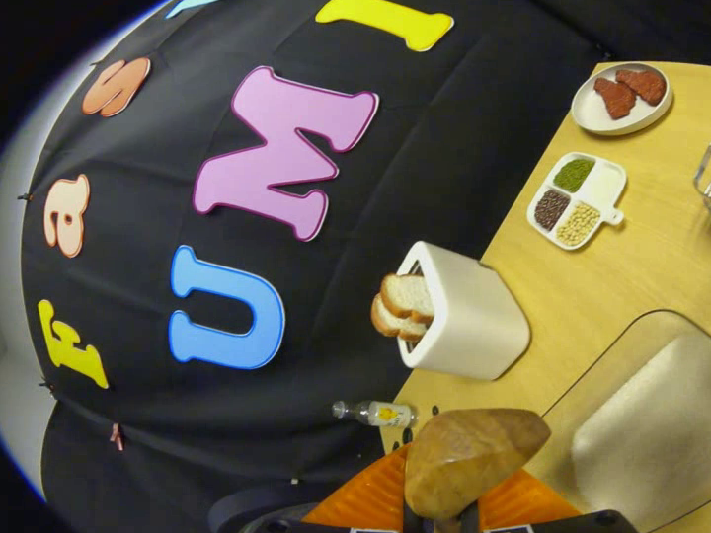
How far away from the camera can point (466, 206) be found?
2.210ft

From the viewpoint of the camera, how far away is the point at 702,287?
170mm

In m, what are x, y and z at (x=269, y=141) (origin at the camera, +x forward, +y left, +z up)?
(0.608, 0.198, 0.299)

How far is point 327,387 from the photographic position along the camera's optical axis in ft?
2.851

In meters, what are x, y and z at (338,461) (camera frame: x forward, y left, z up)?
(0.940, 0.110, -0.778)

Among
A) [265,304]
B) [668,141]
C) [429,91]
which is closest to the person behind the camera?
[668,141]

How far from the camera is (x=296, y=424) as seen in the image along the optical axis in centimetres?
87.0

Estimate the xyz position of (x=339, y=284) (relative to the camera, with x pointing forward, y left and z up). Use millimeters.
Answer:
(752, 39, -48)

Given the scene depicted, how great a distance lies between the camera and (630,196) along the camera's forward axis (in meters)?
0.294

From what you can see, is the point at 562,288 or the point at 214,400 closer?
the point at 562,288

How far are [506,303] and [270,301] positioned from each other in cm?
56.0

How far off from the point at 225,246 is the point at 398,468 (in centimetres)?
71.1

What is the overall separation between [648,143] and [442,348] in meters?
0.459

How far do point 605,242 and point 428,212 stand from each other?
1.327 ft

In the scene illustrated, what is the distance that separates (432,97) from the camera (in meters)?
0.580

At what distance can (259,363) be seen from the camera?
2.694 ft

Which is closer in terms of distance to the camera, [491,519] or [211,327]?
[491,519]

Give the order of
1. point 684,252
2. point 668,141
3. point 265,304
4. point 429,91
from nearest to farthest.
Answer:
point 684,252, point 668,141, point 429,91, point 265,304

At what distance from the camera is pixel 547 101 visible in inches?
22.55

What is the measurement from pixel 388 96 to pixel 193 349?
0.865 metres

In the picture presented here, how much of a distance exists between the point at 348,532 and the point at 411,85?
0.742m

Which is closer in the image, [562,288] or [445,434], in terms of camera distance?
[445,434]

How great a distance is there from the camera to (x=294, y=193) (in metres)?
0.658
